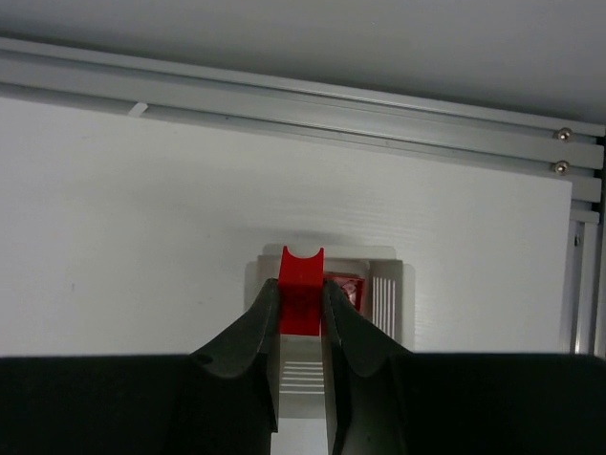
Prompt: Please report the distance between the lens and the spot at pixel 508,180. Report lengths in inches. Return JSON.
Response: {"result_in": 11.8}

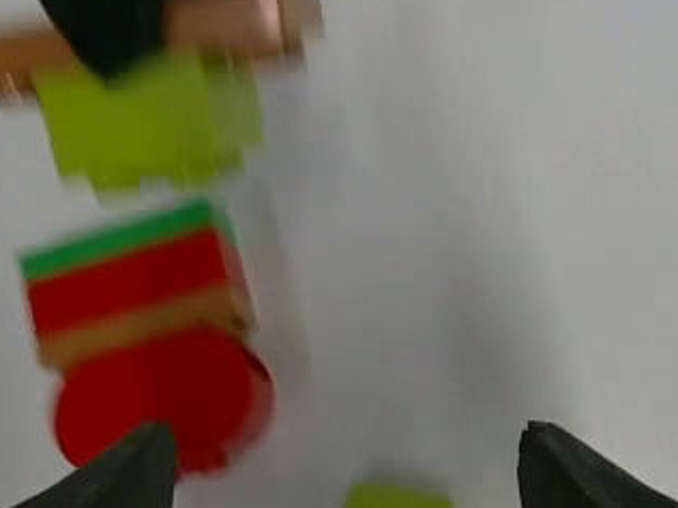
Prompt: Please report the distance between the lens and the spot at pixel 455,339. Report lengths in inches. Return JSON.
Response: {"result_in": 10.7}

